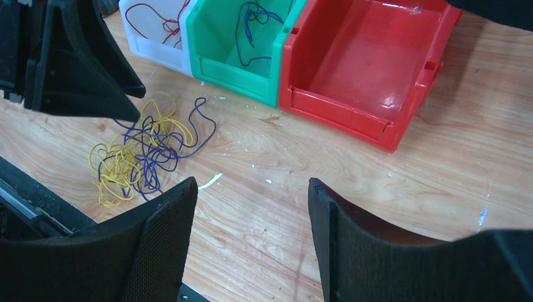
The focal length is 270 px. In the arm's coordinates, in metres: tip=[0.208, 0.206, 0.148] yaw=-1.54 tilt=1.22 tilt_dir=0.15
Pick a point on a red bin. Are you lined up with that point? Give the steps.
Red bin: pixel (339, 111)
Spot straight below the gripper: (300, 211)
Offset right in the picture ≈ 0.048 m
Offset up in the picture ≈ 0.084 m
Picture right, in the arm's axes = (cos(yaw), sin(yaw)) = (cos(-1.54), sin(-1.54)) = (0.031, -1.000)
Picture up, in the arm's axes = (-sin(yaw), cos(yaw)) = (1.000, 0.031)
Move = offset right * picture right + offset up * picture up = 0.048 * (0.031, -1.000) + 0.084 * (1.000, 0.031) = (0.085, -0.045) m
Goal = tip + move = (0.208, 0.206) + (0.085, -0.045) = (0.293, 0.161) m
Distance to move = sqrt(0.085^2 + (-0.045)^2) = 0.096 m
Lined up (within 0.02 m)? 0.096 >= 0.02, so no
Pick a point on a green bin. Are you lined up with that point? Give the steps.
Green bin: pixel (232, 68)
Spot straight below the gripper: (300, 211)
Offset right in the picture ≈ -0.058 m
Offset up in the picture ≈ 0.148 m
Picture right, in the arm's axes = (cos(yaw), sin(yaw)) = (cos(-1.54), sin(-1.54)) = (0.031, -1.000)
Picture up, in the arm's axes = (-sin(yaw), cos(yaw)) = (1.000, 0.031)
Move = offset right * picture right + offset up * picture up = -0.058 * (0.031, -1.000) + 0.148 * (1.000, 0.031) = (0.146, 0.063) m
Goal = tip + move = (0.208, 0.206) + (0.146, 0.063) = (0.354, 0.269) m
Distance to move = sqrt(0.146^2 + 0.063^2) = 0.159 m
Lined up (within 0.02 m)? 0.159 >= 0.02, so no
